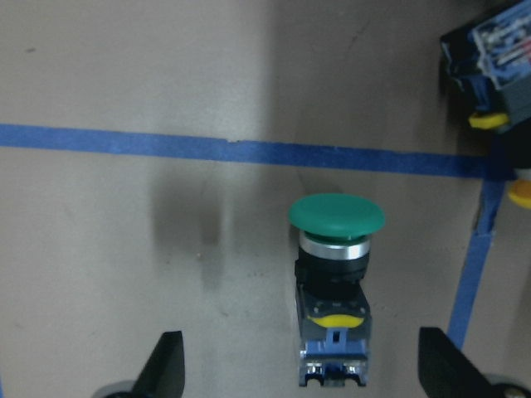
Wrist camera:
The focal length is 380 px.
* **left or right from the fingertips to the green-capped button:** right
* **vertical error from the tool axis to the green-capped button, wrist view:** 5.2 cm up
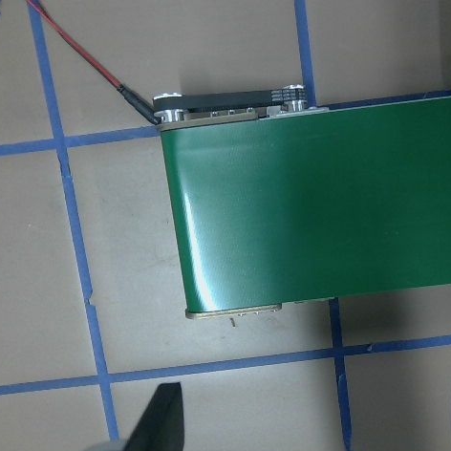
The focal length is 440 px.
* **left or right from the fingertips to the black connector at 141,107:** left
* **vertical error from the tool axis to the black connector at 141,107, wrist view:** 14.2 cm up
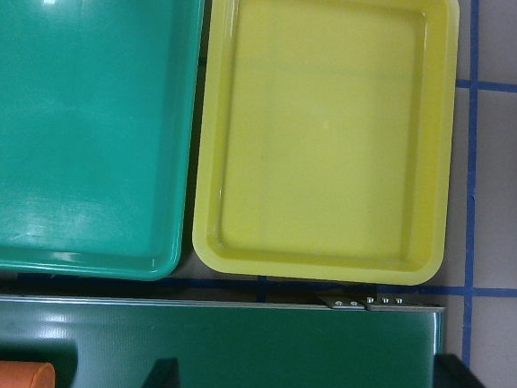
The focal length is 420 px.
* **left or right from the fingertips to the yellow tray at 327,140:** right
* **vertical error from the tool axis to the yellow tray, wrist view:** 10.5 cm up
